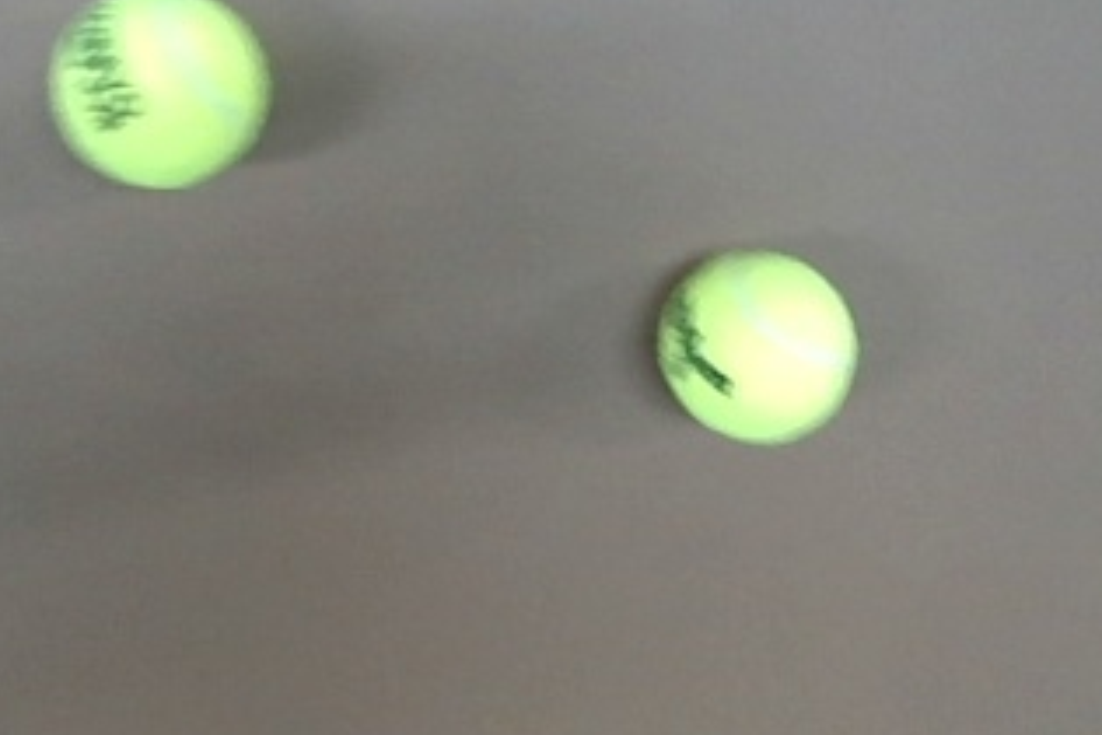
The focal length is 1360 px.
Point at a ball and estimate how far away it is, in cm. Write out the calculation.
Pixel: (162, 89)
Edges: (50, 85), (271, 85)
Span in pixels = 271 - 50 = 221 px
Actual span ≈ 7.2 cm
Depth = focal length × actual span / span in pixels = 1360 × 7.2 / 221 = 44.3 cm
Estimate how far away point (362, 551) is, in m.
0.56
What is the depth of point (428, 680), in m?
0.58
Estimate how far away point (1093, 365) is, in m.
0.53
